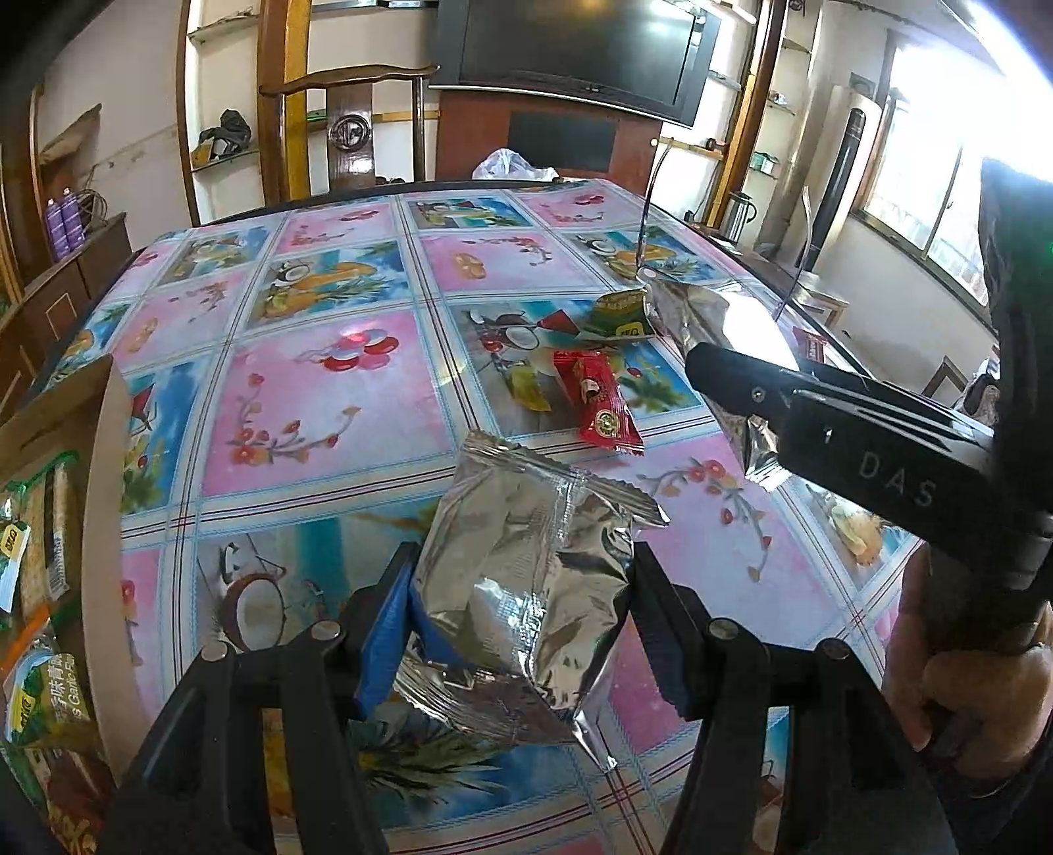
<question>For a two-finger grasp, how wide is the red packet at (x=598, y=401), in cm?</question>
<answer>2.5 cm.</answer>
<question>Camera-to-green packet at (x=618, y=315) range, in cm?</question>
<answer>24.1 cm.</answer>
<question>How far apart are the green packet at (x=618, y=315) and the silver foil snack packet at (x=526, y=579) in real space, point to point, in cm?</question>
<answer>19.4 cm.</answer>
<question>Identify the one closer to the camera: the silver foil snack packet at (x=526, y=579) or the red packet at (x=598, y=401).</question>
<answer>The silver foil snack packet.</answer>
